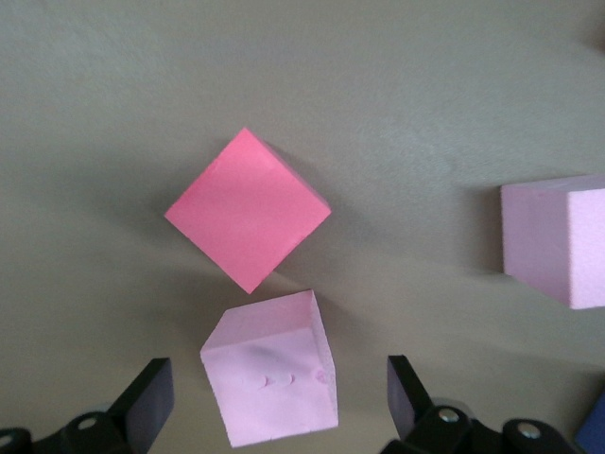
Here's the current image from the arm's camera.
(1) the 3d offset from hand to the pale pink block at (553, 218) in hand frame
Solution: Right: 138 millimetres; up: 62 millimetres; forward: 27 millimetres
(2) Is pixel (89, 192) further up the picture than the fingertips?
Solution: Yes
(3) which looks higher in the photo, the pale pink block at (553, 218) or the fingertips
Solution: The pale pink block at (553, 218)
